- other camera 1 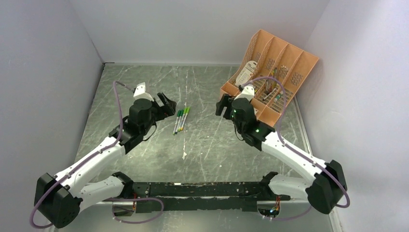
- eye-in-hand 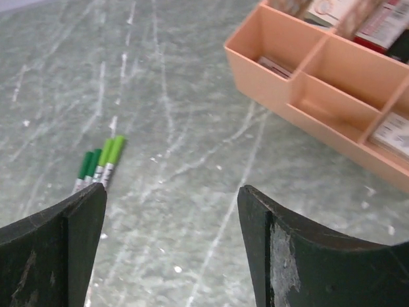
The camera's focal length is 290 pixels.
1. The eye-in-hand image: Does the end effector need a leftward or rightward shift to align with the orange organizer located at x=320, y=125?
Looks like right.
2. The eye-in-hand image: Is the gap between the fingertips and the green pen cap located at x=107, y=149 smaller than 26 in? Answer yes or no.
Yes.
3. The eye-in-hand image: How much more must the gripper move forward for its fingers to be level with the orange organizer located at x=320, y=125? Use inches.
Around 5.3 in to go.
